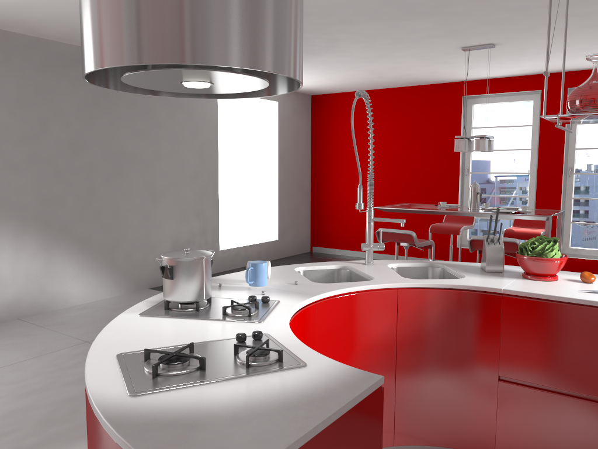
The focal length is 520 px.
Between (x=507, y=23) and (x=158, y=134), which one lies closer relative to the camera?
(x=507, y=23)

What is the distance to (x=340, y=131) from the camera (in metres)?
8.27

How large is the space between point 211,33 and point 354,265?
1.76m

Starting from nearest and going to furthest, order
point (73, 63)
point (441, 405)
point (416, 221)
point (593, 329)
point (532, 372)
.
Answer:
point (593, 329) < point (532, 372) < point (441, 405) < point (73, 63) < point (416, 221)

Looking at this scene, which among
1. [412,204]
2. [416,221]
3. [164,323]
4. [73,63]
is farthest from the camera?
[416,221]

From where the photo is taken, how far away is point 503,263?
8.59ft

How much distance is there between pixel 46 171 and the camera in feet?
16.3

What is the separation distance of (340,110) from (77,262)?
469 cm

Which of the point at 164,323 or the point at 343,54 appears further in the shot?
the point at 343,54

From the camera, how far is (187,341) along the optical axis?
1.56 m

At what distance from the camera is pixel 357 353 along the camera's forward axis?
2.34 m

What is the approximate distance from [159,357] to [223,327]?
0.33m

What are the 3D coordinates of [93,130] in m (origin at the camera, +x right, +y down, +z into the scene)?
(-2.11, -0.97, 5.33)

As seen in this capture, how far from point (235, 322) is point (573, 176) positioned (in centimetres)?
609

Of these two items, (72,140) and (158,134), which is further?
(158,134)

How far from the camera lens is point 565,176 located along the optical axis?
6594mm

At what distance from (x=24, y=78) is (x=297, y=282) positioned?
3805 mm

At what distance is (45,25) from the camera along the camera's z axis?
14.5ft

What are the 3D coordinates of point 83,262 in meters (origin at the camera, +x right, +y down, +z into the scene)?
(-2.22, 0.39, 5.34)

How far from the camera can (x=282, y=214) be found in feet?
26.5

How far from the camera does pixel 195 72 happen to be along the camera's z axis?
4.59ft

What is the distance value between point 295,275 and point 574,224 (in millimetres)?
5365

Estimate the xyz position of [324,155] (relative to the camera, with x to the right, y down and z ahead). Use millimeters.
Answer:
(416, -1123, 8478)
